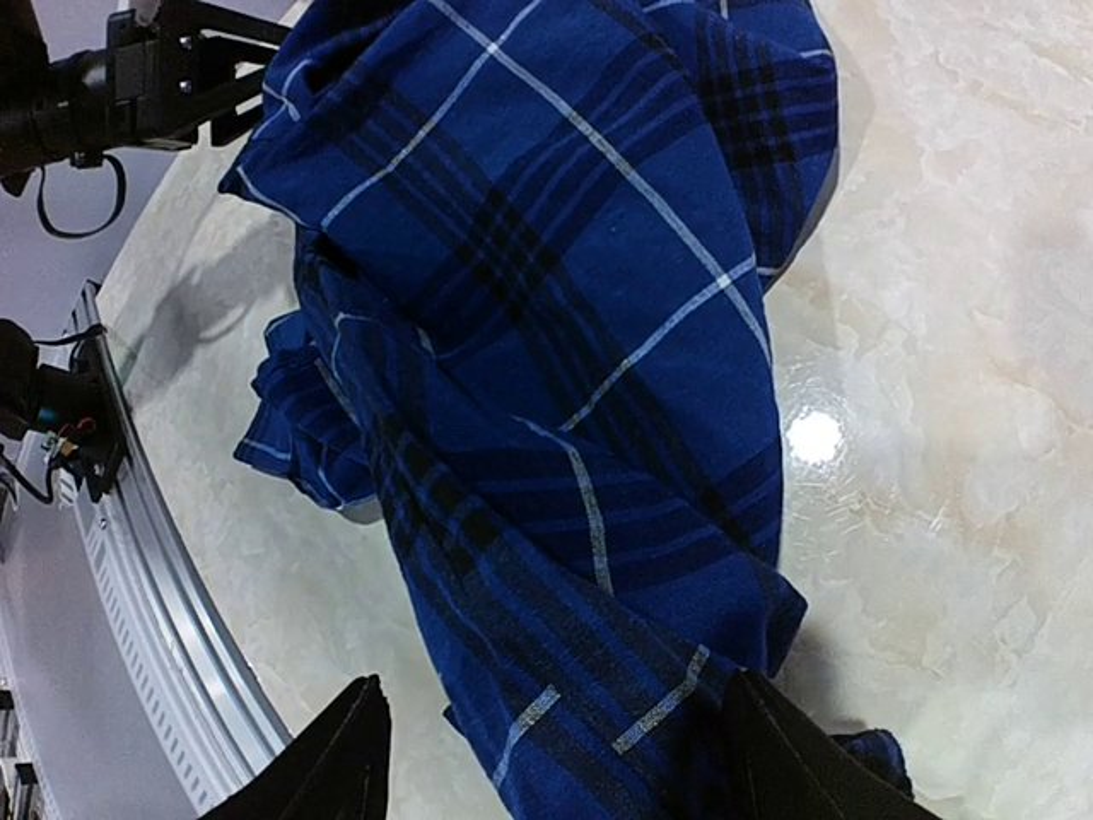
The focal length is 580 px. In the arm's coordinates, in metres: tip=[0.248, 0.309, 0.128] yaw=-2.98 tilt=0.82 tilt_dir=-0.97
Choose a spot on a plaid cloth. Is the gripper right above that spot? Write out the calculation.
Plaid cloth: pixel (549, 200)
Going straight down, the gripper lands at: (561, 705)
Gap right in the image ≈ -0.022 m
Gap up in the image ≈ 0.141 m
Image right, in the arm's axes = (cos(yaw), sin(yaw)) = (cos(-2.98), sin(-2.98)) = (-0.987, -0.161)
Image up, in the arm's axes = (-sin(yaw), cos(yaw)) = (0.161, -0.987)
Move = gap right * image right + gap up * image up = -0.022 * (-0.987, -0.161) + 0.141 * (0.161, -0.987) = (0.044, -0.136) m
Target = tip + move = (0.248, 0.309) + (0.044, -0.136) = (0.292, 0.173) m
Length of the move = sqrt(0.044^2 + (-0.136)^2) = 0.143 m
Lined up (within 0.02 m)? 0.143 >= 0.02, so no
